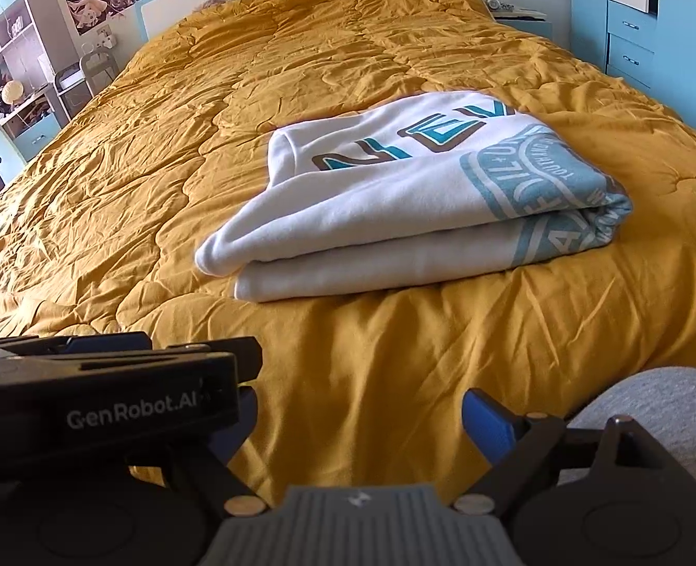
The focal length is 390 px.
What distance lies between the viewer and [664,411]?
113mm

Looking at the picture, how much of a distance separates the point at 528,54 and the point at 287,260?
2.404 feet

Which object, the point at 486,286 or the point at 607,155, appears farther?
the point at 607,155

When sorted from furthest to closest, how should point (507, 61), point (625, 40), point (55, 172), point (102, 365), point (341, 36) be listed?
1. point (625, 40)
2. point (341, 36)
3. point (55, 172)
4. point (507, 61)
5. point (102, 365)

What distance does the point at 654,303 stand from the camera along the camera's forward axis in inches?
6.53

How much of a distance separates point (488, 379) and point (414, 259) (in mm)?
74

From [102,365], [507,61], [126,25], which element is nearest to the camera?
[102,365]

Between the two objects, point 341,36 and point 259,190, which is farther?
point 341,36

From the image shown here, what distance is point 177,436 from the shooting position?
3.18 inches

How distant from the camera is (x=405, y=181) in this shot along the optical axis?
8.00 inches

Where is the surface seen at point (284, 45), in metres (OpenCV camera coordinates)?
(-0.219, -0.805, 1.133)

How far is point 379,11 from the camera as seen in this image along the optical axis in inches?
49.49

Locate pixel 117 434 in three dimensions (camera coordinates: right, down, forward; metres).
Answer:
(-0.050, 0.032, 0.068)

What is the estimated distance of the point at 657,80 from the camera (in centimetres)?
109.7

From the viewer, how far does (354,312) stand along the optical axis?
0.21 m

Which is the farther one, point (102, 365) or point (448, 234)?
point (448, 234)

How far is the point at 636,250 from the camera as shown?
0.18 m

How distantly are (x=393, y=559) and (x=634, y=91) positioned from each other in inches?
29.08

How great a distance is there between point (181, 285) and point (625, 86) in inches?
28.04

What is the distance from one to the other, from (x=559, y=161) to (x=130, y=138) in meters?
0.75

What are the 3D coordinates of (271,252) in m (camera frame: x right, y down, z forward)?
(-0.041, -0.017, 0.209)

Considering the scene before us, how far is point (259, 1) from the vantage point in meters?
1.32

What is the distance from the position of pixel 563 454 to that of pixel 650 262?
0.552ft
